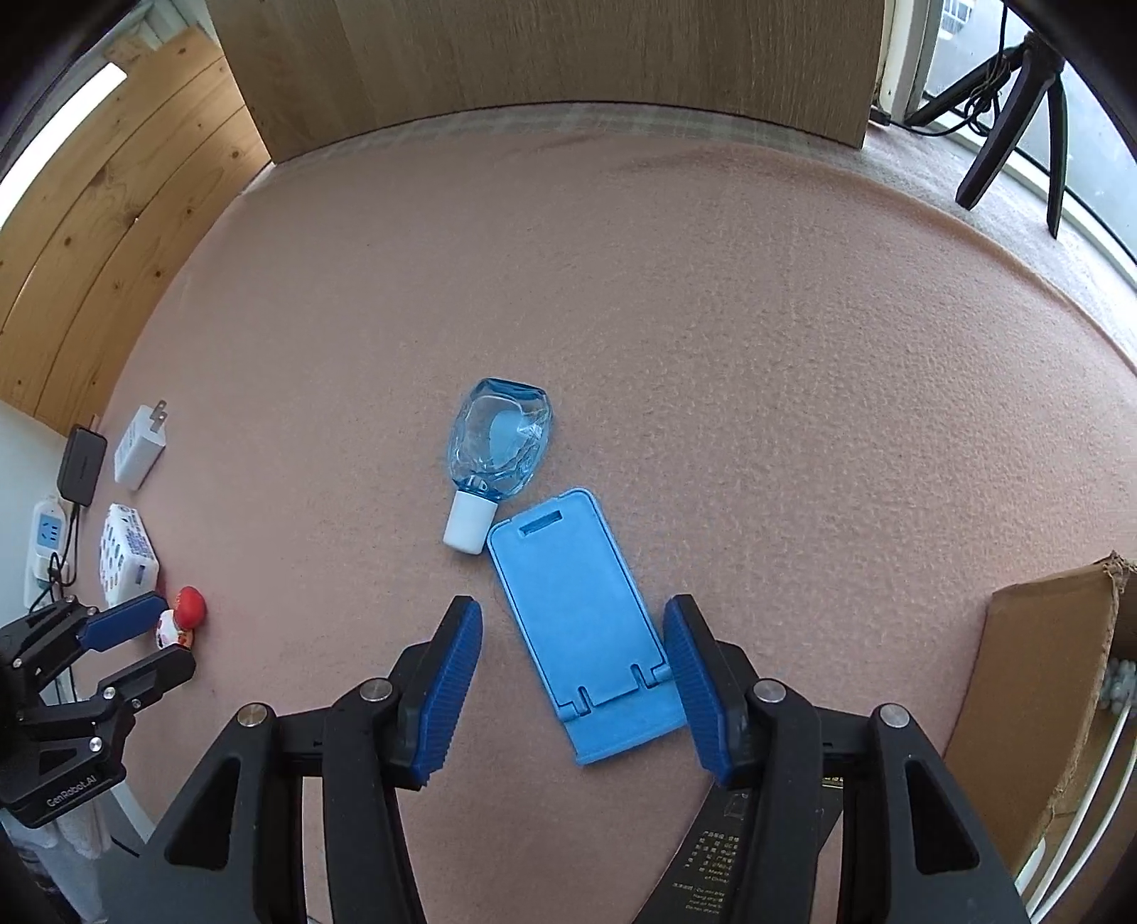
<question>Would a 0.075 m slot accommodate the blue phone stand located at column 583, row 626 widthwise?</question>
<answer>yes</answer>
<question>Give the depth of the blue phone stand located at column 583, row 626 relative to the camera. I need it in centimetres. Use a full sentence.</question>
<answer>The blue phone stand located at column 583, row 626 appears at a camera distance of 12.0 cm.</answer>
